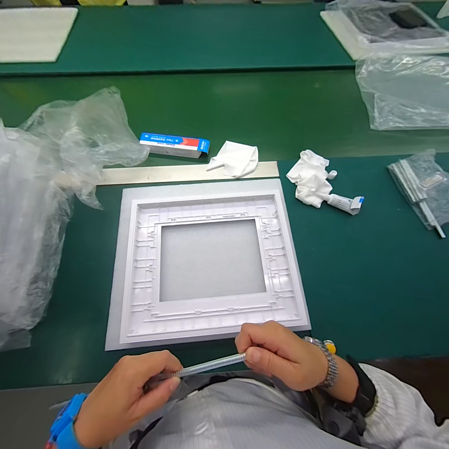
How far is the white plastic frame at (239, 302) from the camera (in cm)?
39.2
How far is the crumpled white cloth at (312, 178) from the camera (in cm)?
47.5
